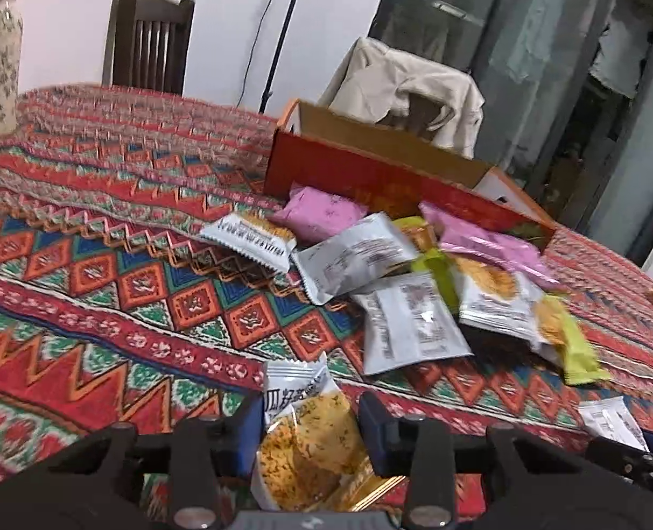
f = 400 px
the point at (377, 128) camera range: 0.578 meters
depth at the cracker packet @ (304, 450): 0.123 meters
the point at (349, 370) vs the point at (598, 121) closest: The point at (349, 370)
camera depth of the point at (466, 380): 0.248 meters
the point at (90, 131) range from camera: 0.429 meters
viewer distance to the point at (145, 148): 0.423 meters
